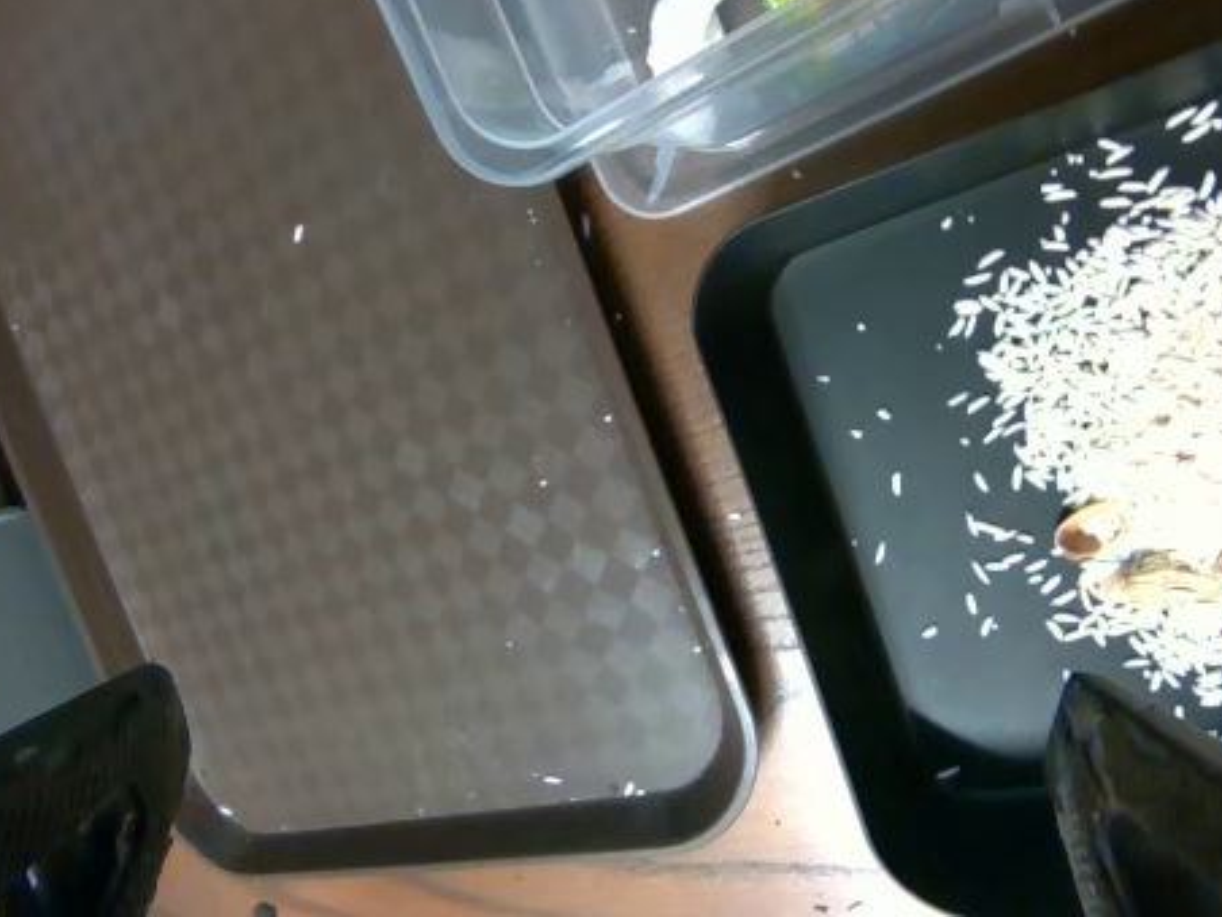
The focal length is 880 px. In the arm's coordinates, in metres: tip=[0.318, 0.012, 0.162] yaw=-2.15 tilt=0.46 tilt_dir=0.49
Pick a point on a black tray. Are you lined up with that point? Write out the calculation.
Black tray: pixel (834, 282)
Going straight down, the gripper lands at: (850, 439)
Gap right in the picture ≈ -0.006 m
Gap up in the picture ≈ 0.042 m
Picture right, in the arm's axes = (cos(yaw), sin(yaw)) = (cos(-2.15), sin(-2.15)) = (-0.547, -0.837)
Picture up, in the arm's axes = (-sin(yaw), cos(yaw)) = (0.837, -0.547)
Move = gap right × picture right + gap up × picture up = -0.006 × (-0.547, -0.837) + 0.042 × (0.837, -0.547) = (0.038, -0.018) m
Goal = tip + move = (0.318, 0.012) + (0.038, -0.018) = (0.356, -0.006) m
Length of the move = √(0.038² + (-0.018)²) = 0.042 m
Lined up (within 0.02 m)? 0.042 ≥ 0.02, so no
